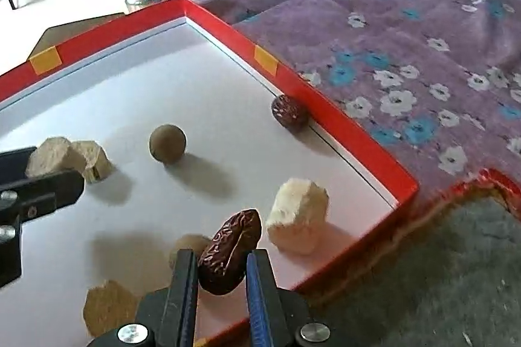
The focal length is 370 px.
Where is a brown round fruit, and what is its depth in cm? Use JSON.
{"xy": [168, 142], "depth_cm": 20.7}
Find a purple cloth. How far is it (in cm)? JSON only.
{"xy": [444, 80], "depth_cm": 24.7}
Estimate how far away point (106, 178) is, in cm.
22.0
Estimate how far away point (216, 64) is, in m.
0.28
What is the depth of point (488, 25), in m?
0.29
